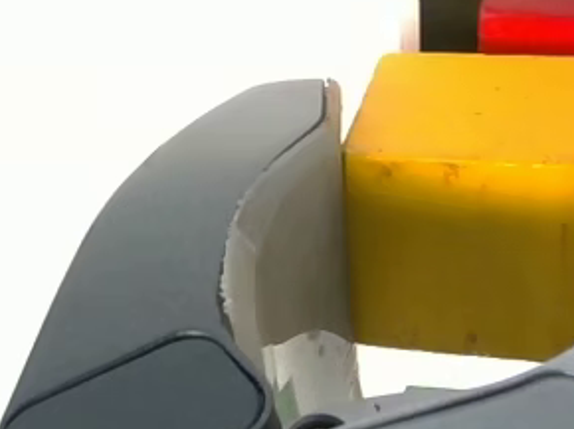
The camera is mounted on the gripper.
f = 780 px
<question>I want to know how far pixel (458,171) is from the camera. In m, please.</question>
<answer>0.112 m.</answer>
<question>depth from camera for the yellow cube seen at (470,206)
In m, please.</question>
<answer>About 0.113 m.</answer>
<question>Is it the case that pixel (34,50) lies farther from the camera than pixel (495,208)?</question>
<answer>yes</answer>
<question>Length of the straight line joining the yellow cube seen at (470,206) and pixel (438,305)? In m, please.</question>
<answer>roughly 0.018 m</answer>
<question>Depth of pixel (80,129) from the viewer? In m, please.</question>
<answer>It's roughly 0.261 m from the lens.</answer>
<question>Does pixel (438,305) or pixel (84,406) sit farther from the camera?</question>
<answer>Pixel (438,305) lies farther out.</answer>
